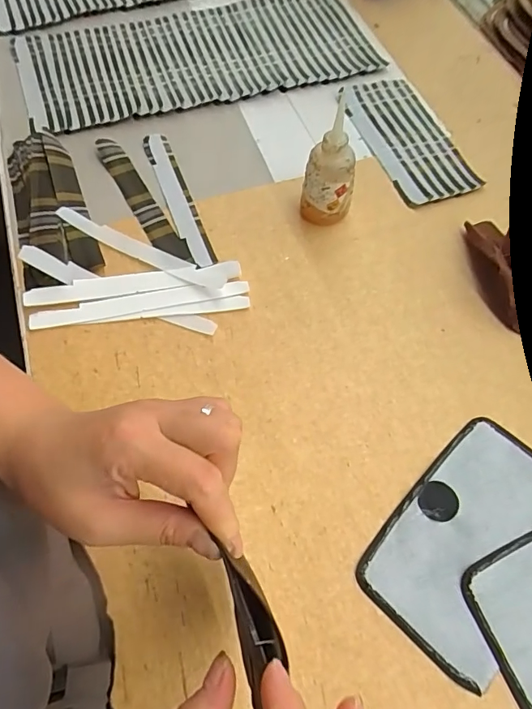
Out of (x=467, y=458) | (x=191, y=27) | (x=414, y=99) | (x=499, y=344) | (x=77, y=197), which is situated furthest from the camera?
(x=191, y=27)

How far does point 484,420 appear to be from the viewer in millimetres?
485

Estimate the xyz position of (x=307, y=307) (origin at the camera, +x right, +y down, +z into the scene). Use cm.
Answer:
(5.1, -5.8, 55.1)

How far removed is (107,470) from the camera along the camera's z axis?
19.0 cm

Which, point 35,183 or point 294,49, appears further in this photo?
point 294,49

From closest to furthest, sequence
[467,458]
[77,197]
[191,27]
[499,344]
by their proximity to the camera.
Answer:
[467,458]
[499,344]
[77,197]
[191,27]

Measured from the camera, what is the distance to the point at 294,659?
39.4 cm

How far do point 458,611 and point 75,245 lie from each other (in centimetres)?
59.2

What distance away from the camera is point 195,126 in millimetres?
700

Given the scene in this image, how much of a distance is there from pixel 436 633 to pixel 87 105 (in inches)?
32.85

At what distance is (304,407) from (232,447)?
30.9cm

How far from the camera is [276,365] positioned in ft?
1.704

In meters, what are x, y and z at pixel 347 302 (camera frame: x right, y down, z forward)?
(0.099, -0.062, 0.550)

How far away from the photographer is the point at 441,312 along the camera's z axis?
54.7cm

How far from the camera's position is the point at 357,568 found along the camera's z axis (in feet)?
1.405

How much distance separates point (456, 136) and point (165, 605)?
0.714 m

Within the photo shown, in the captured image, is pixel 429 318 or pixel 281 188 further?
pixel 281 188

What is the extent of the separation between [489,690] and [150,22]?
101.2 cm

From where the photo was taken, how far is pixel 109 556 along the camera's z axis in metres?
0.432

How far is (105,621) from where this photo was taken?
0.365 metres

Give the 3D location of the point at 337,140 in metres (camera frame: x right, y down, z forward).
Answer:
(0.081, -0.241, 0.512)

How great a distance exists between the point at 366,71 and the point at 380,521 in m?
0.667
